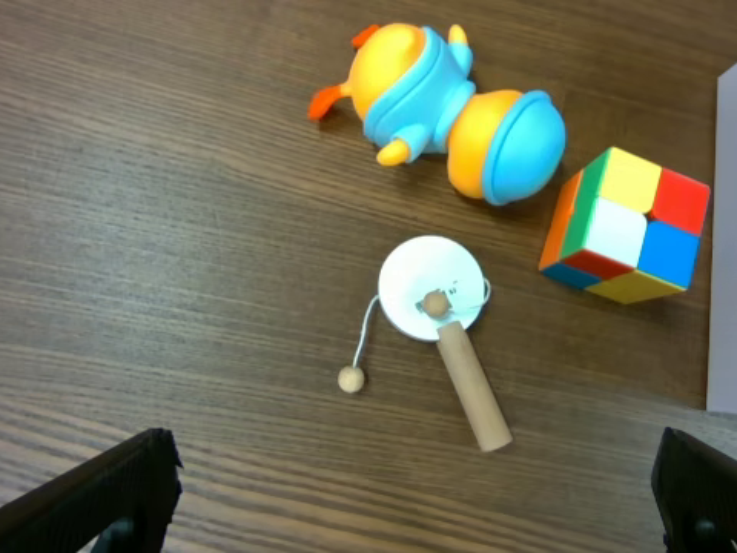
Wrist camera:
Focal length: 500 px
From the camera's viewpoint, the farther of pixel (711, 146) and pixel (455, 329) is pixel (711, 146).
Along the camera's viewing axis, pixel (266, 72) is 0.260 metres out.
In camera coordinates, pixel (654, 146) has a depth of 0.262 metres.
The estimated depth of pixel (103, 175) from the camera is 0.247 metres.
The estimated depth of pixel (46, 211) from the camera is 0.243 metres.
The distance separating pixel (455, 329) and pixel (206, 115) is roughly 0.160 metres.
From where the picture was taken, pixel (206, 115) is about 0.254 metres away.
